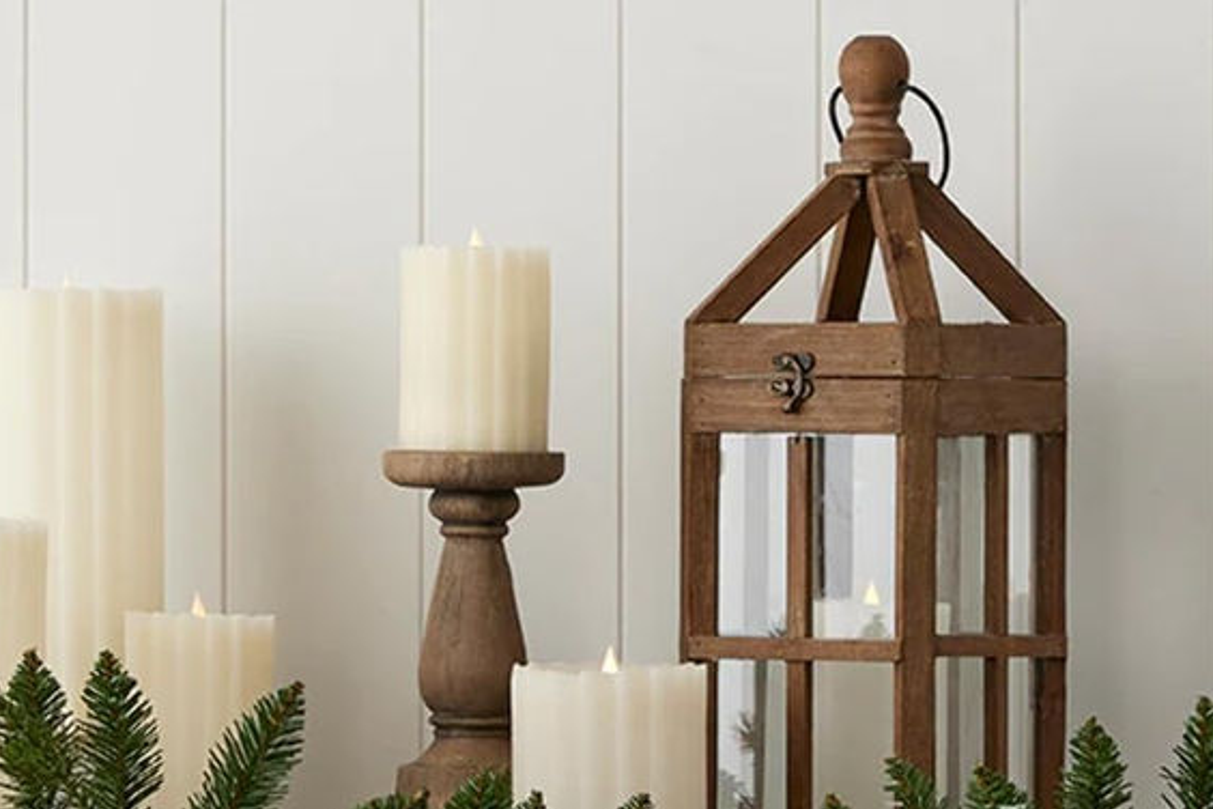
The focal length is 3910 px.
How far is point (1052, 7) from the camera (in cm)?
213.4
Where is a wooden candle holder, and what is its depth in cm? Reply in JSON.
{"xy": [469, 607], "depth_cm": 203.9}
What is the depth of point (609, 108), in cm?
214.3
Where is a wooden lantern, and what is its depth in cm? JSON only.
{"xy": [921, 495], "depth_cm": 192.6}
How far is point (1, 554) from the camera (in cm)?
193.9
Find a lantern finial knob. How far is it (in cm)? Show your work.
Pixel: (874, 97)
Opposite edges: (872, 33), (876, 160)
Size in the image = √((876 - 872)² + (160 - 33)²) = 127 px
Physical size ≈ 6.5 cm
Depth = focal length × physical size / size in the image = 3910 × 6.5 / 127 = 200.1 cm
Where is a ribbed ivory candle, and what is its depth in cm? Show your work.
Pixel: (74, 450)
Opposite edges: (56, 291), (78, 687)
Size in the image = √((78 - 56)² + (687 - 291)²) = 397 px
Physical size ≈ 20.9 cm
Depth = focal length × physical size / size in the image = 3910 × 20.9 / 397 = 205.8 cm
